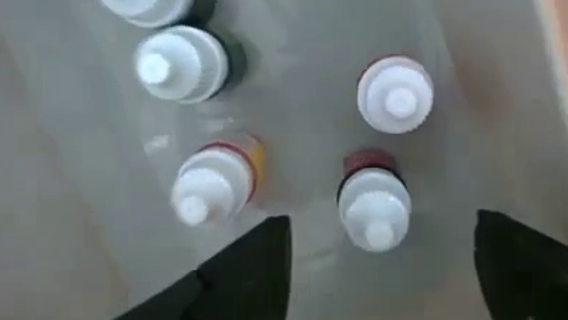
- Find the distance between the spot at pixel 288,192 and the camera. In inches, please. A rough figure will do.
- 6in or so.
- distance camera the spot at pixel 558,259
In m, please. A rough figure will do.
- Roughly 0.07m.
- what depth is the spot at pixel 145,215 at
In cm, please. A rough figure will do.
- It's about 16cm away.
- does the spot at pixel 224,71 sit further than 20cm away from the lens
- no
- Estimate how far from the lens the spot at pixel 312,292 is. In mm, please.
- I'd estimate 158mm.
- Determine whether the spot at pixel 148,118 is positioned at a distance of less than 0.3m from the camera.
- yes
